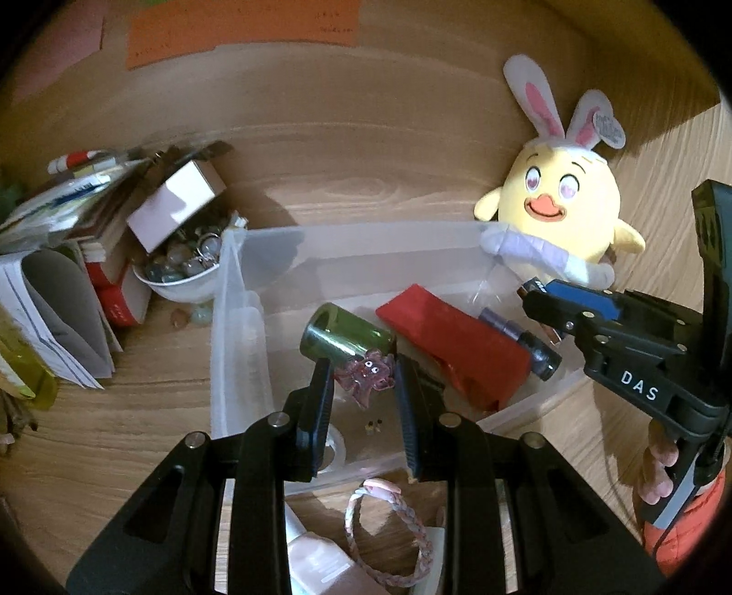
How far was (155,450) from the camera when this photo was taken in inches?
5.10

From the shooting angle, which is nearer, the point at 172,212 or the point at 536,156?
the point at 172,212

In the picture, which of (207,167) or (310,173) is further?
(310,173)

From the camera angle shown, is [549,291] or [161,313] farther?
[161,313]

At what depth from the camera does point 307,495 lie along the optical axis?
5.31 inches

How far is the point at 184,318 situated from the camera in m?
0.207

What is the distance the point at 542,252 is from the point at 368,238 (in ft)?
0.545

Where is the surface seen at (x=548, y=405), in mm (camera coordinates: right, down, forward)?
(156, 93, 192)

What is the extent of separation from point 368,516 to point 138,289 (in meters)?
0.242

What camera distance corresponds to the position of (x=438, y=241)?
0.766 feet

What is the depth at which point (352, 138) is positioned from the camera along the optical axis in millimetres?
241

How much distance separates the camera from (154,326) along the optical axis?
0.198 m

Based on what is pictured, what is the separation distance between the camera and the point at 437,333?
0.219 meters

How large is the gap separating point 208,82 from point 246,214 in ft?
0.466

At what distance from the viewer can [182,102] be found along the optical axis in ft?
0.520

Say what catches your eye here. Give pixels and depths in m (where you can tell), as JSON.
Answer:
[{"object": "dark tube", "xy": [540, 353], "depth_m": 0.198}, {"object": "green bottle", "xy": [343, 341], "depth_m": 0.166}, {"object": "braided bracelet", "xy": [389, 540]}, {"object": "small pink glass-like charm", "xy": [366, 378]}]

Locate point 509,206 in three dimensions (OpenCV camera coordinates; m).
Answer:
(0.163, -0.104, 0.279)

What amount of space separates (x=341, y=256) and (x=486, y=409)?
15.9cm
